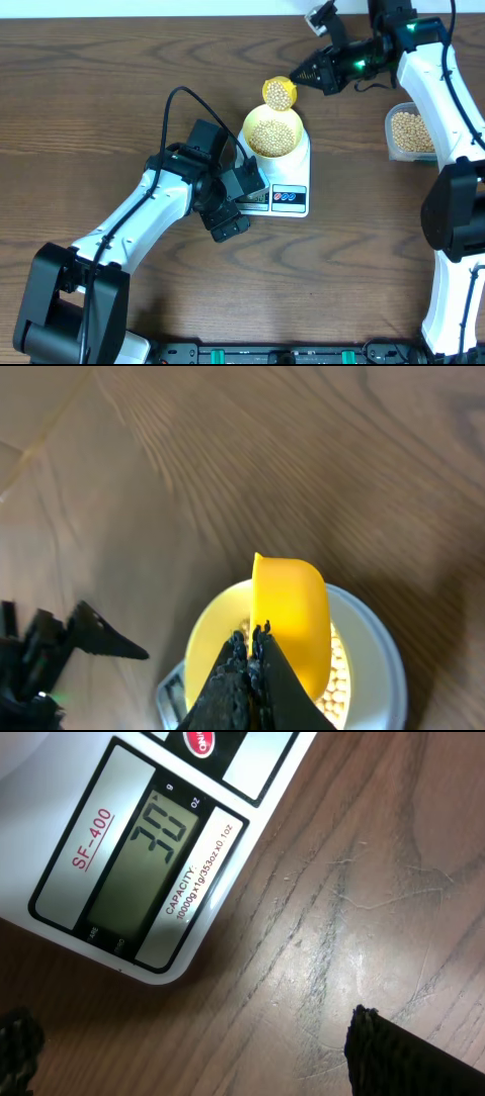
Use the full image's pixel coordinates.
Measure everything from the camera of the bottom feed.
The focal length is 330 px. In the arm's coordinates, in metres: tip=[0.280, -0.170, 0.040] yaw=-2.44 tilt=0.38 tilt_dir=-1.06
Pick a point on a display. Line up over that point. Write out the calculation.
Display: pixel (144, 863)
Spot straight below the gripper: (186, 980)
Gap right in the image ≈ -0.017 m
Gap up in the image ≈ 0.050 m
Image right, in the arm's axes = (cos(yaw), sin(yaw)) = (cos(-2.44), sin(-2.44)) = (-0.764, -0.645)
Image up, in the arm's axes = (-sin(yaw), cos(yaw)) = (0.645, -0.764)
Move = gap right * image right + gap up * image up = -0.017 * (-0.764, -0.645) + 0.050 * (0.645, -0.764) = (0.045, -0.027) m
New position = tip + move = (0.280, -0.170) + (0.045, -0.027) = (0.325, -0.197) m
Distance to move = sqrt(0.045^2 + (-0.027)^2) = 0.052 m
Lined up before moving (within 0.02 m)? 0.052 >= 0.02, so no
